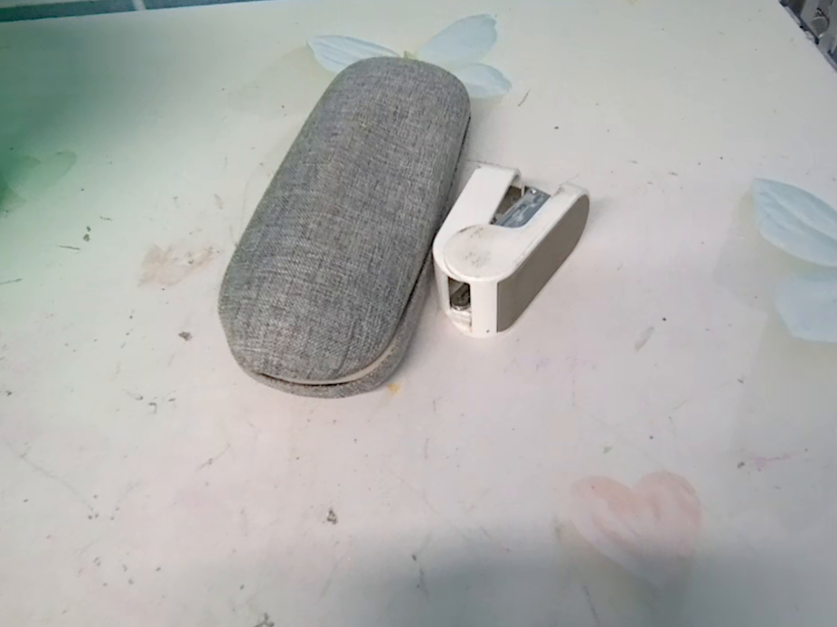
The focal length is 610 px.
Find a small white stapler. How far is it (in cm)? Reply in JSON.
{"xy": [508, 245], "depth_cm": 20.2}
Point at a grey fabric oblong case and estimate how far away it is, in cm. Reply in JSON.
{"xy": [343, 227], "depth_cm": 19.9}
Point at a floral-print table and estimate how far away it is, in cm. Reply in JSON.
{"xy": [785, 508], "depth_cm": 17.6}
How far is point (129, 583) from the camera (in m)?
0.170
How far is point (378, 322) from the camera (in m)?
0.190
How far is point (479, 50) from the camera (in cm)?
33.5
